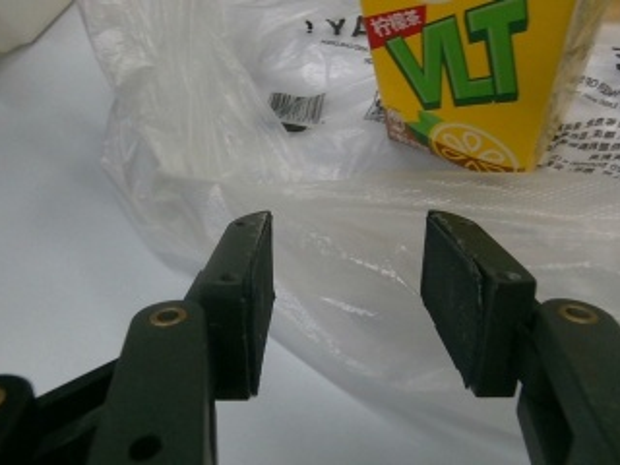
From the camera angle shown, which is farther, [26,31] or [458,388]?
[26,31]

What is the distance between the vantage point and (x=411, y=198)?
175 mm

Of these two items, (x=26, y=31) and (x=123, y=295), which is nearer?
(x=123, y=295)

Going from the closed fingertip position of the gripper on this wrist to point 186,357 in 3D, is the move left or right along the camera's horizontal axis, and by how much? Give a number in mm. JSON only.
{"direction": "left", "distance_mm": 30}

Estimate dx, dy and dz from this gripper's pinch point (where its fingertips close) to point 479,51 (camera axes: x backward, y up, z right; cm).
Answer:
(-0.8, 5.9, 3.6)

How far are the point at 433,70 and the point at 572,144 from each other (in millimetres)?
69

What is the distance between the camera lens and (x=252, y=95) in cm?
22.7

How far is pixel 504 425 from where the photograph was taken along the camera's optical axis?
0.131 metres

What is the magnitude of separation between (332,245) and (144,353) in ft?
0.391

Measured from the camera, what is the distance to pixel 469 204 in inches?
6.52

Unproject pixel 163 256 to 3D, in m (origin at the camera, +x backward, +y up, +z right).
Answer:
(-0.206, -0.012, -0.070)

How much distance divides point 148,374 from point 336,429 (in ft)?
0.357

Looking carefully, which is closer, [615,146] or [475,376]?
[475,376]

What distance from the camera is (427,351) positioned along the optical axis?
0.487 feet

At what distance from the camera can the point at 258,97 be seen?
0.745ft

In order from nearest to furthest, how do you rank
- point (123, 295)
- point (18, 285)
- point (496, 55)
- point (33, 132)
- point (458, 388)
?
point (496, 55) → point (458, 388) → point (123, 295) → point (18, 285) → point (33, 132)

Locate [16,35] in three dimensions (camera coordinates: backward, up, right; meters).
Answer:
(-0.326, 0.150, -0.223)

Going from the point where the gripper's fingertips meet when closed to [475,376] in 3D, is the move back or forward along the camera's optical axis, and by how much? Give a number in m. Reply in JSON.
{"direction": "back", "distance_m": 0.035}

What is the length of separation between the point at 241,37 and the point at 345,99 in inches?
3.56

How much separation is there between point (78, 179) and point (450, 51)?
0.713 feet

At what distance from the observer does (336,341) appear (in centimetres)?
16.1

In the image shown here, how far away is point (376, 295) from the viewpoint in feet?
0.531

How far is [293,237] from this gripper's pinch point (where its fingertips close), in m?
0.074

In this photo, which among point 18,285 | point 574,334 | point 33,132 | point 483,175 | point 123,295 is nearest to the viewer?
point 574,334

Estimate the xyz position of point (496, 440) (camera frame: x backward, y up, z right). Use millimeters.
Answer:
(-131, -66, 59)

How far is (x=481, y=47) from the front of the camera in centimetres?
11.9

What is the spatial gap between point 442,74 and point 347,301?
8.9 cm
